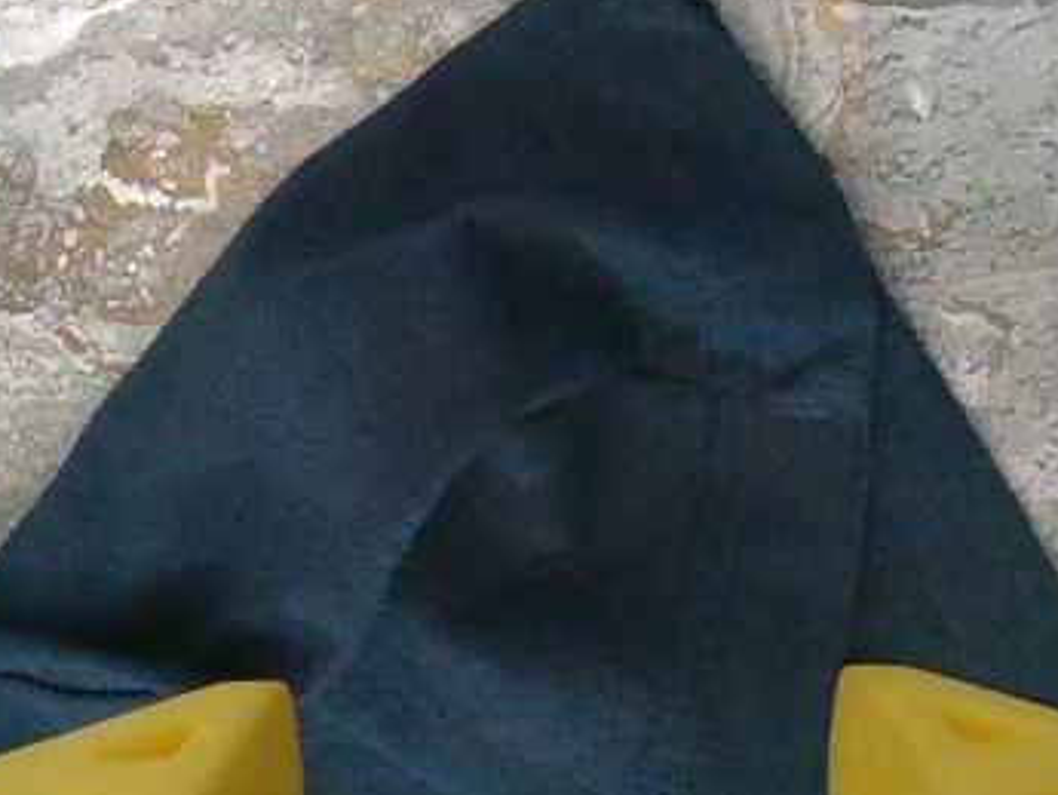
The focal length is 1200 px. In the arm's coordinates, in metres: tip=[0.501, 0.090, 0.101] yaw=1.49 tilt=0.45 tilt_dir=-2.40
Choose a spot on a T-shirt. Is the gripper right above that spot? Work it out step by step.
T-shirt: at (611, 339)
Where the gripper would land: (747, 456)
Offset right in the image ≈ -0.016 m
Offset up in the image ≈ 0.018 m
Image right, in the arm's axes = (cos(yaw), sin(yaw)) = (cos(1.49), sin(1.49)) = (0.081, 0.997)
Image up, in the arm's axes = (-sin(yaw), cos(yaw)) = (-0.997, 0.081)
Move = offset right × image right + offset up × image up = -0.016 × (0.081, 0.997) + 0.018 × (-0.997, 0.081) = (-0.019, -0.014) m
Target = tip + move = (0.501, 0.090) + (-0.019, -0.014) = (0.482, 0.076) m
Distance to move = √((-0.019)² + (-0.014)²) = 0.024 m
Lined up (within 0.02 m)? 0.024 ≥ 0.02, so no
